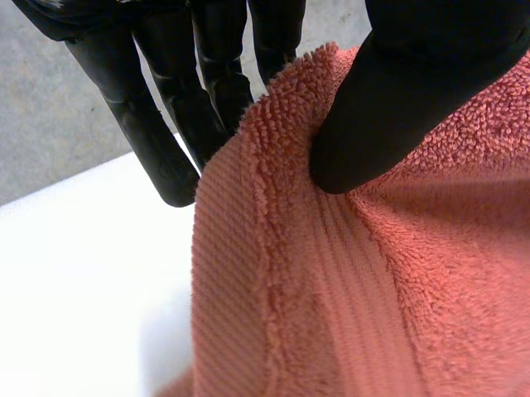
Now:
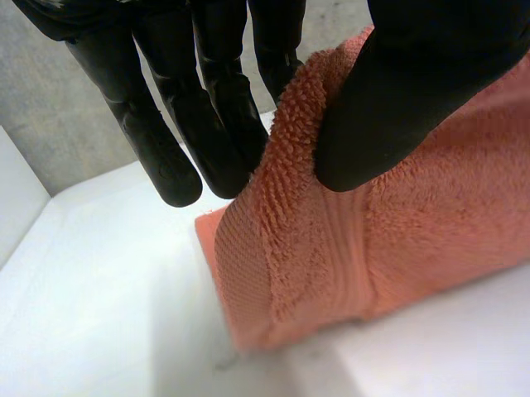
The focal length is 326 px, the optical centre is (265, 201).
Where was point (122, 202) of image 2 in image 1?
[1, 250]
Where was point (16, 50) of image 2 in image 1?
out of view
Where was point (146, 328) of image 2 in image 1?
out of view
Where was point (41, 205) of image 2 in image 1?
out of view
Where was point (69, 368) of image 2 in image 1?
out of view
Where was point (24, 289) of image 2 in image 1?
out of view
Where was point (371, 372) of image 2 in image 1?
out of view
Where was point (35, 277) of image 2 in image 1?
out of view
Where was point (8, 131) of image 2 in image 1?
out of view
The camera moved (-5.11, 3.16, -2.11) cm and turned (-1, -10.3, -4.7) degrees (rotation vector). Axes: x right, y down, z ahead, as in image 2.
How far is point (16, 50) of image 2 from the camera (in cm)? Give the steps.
In image 1: out of view, so can't triangulate
Depth: about 55.8 cm
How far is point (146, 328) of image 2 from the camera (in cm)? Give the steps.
In image 1: out of view, so can't triangulate
Depth: about 28.2 cm
